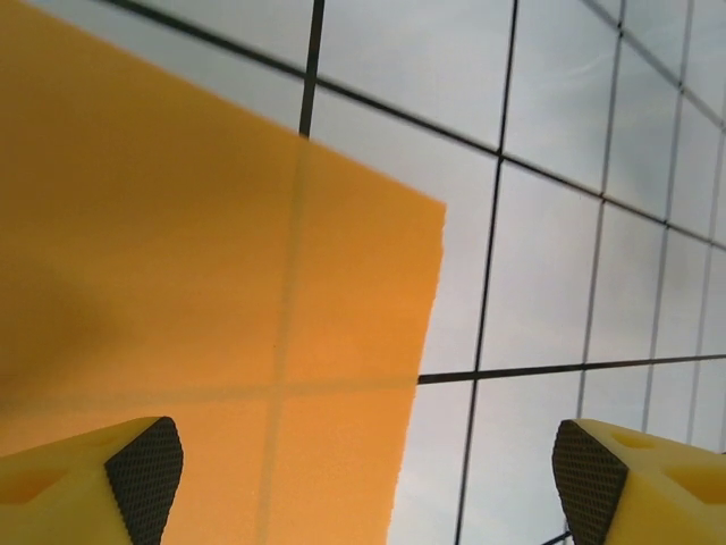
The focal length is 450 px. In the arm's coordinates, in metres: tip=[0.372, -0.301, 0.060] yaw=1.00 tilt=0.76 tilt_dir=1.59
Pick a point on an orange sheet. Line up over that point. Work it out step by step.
Orange sheet: at (208, 271)
Where the gripper would land: (252, 377)
Gap right in the picture ≈ -0.013 m
Gap up in the picture ≈ 0.033 m
Picture right, in the arm's axes = (cos(yaw), sin(yaw)) = (cos(1.00), sin(1.00)) = (0.540, 0.841)
Picture up, in the arm's axes = (-sin(yaw), cos(yaw)) = (-0.841, 0.540)
Move = gap right × picture right + gap up × picture up = -0.013 × (0.540, 0.841) + 0.033 × (-0.841, 0.540) = (-0.035, 0.007) m
Target = tip + move = (0.372, -0.301) + (-0.035, 0.007) = (0.337, -0.294) m
Distance to move = √((-0.035)² + 0.007²) = 0.036 m
Lined up before moving (within 0.02 m)? 0.036 ≥ 0.02, so no
